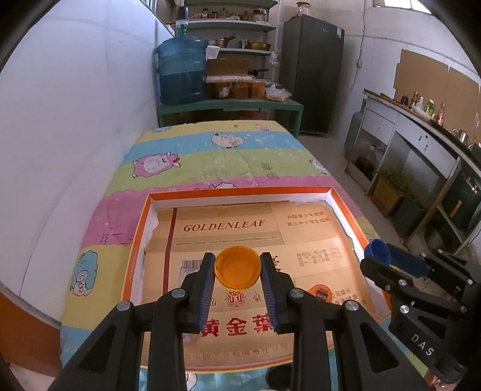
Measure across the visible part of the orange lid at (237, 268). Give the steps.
Real size ≈ 2.9 cm
Endpoints: (237, 245), (237, 290)
Size in pixels = 290 - 245 = 45 px
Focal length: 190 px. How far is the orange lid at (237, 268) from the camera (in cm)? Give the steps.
Distance = focal length * real size / size in pixels = 190 * 2.9 / 45 = 12.2 cm
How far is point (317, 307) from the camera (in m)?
0.065
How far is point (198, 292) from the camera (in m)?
0.079
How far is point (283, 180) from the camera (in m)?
0.347
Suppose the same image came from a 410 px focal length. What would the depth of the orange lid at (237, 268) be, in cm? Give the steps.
Distance = focal length * real size / size in pixels = 410 * 2.9 / 45 = 26.4 cm
